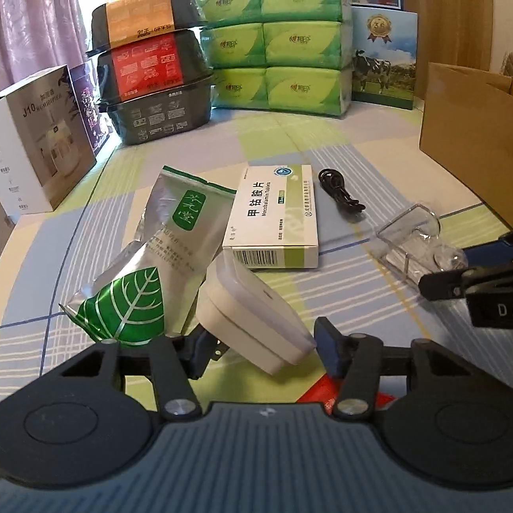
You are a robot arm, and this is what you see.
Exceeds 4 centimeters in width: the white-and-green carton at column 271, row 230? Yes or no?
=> yes
